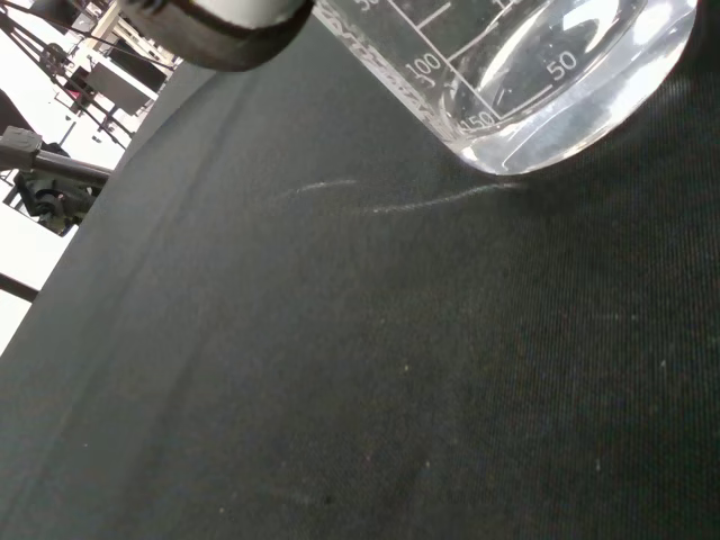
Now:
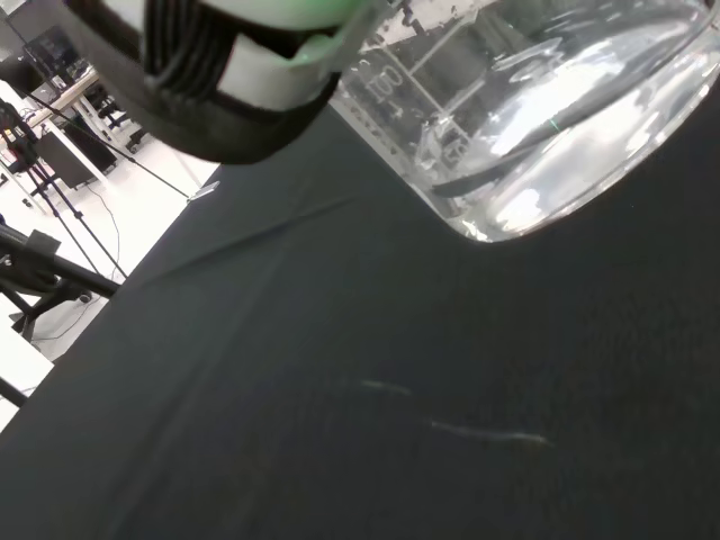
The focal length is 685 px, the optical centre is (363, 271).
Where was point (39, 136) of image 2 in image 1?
[89, 69]
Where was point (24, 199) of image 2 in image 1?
[93, 136]
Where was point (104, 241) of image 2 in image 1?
hidden
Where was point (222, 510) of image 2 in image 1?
[160, 374]
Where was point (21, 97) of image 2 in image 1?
[62, 32]
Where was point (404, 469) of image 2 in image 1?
[340, 275]
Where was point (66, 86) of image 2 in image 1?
[102, 12]
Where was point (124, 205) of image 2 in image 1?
hidden
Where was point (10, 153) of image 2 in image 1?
[67, 94]
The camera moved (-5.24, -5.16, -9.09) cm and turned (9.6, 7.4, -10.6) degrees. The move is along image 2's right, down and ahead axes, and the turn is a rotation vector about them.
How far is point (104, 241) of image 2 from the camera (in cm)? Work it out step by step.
In image 1: hidden, so can't triangulate
Depth by eye ≈ 423.5 cm
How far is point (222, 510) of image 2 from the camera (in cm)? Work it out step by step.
In image 1: (160, 374)
Lens distortion: small
Corrected for the turn = (160, 374) rotated by (-9.6, -7.4, 10.6) degrees = (22, 452)
Parallax in x = 22 − 222 = -200 px
Pixels from centre = 22 − 363 = -341 px
Depth = (focal length × move right − pixels from centre × move ahead) / parallax = (685 × (-5.24) − (-341) × (-9.09)) / (-200) = (-3589.4 − 3099.69) / (-200) = -6689.09 / (-200) = 33.4 cm
